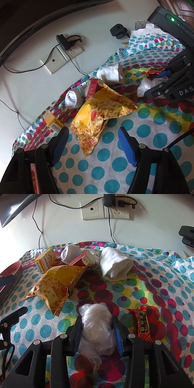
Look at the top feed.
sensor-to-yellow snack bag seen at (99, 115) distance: 145 mm.
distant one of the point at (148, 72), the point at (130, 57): The point at (130, 57).
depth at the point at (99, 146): 151 mm.
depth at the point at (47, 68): 321 mm.
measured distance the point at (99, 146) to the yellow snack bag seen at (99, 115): 62 mm.
